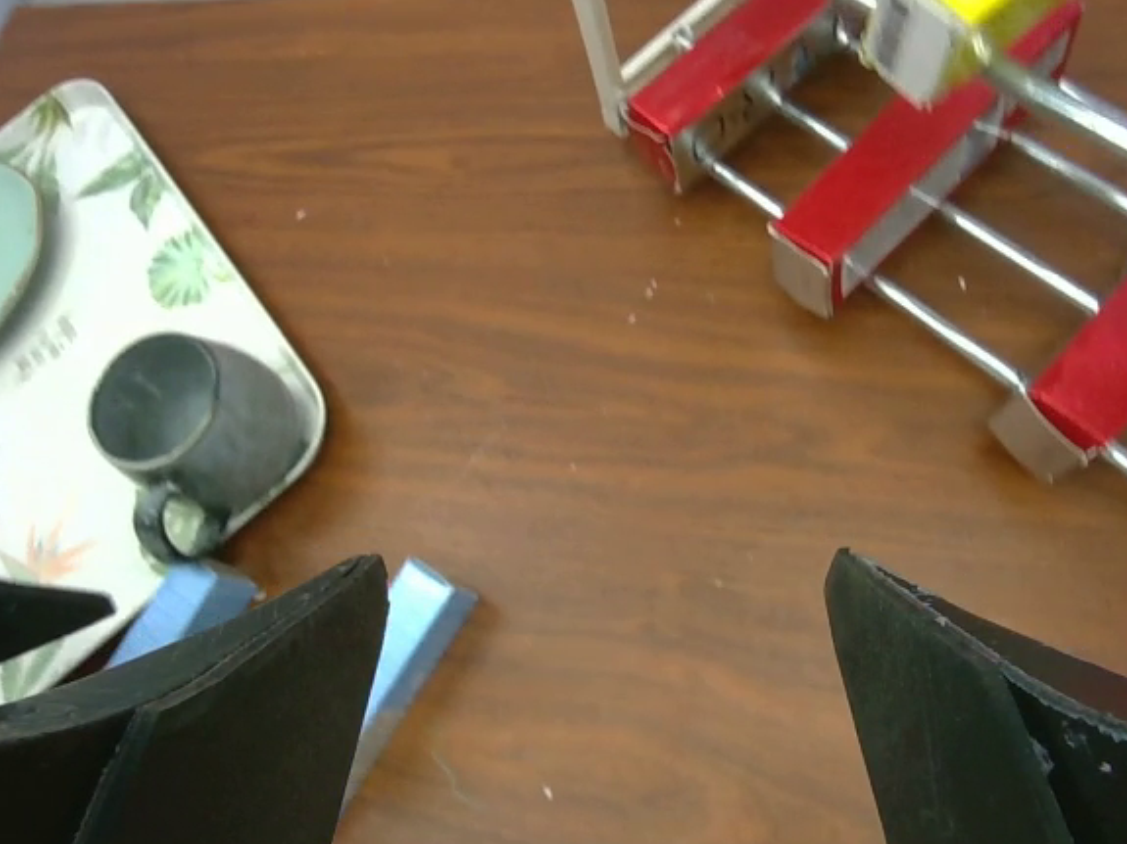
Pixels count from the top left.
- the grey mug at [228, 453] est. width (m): 0.097
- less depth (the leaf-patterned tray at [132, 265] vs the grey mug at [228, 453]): grey mug
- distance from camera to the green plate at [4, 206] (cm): 59.3
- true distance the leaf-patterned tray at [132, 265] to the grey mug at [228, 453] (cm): 25.1
